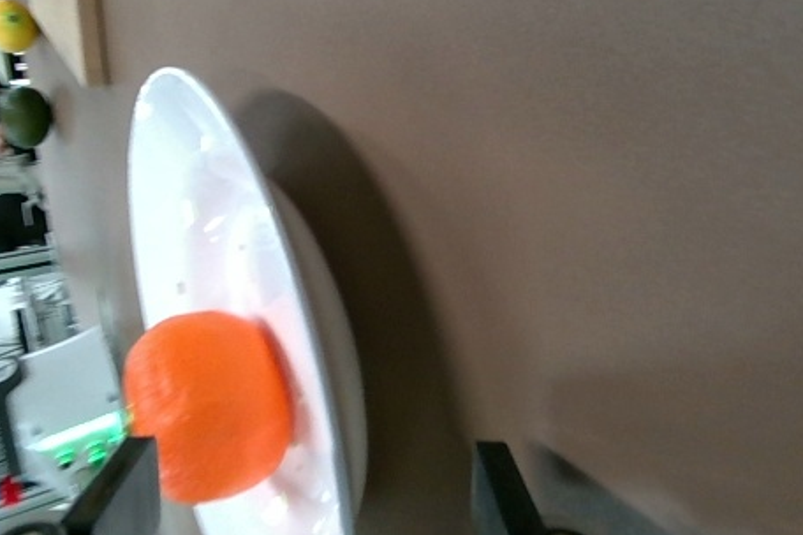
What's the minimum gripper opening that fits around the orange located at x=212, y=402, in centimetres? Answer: 6.3
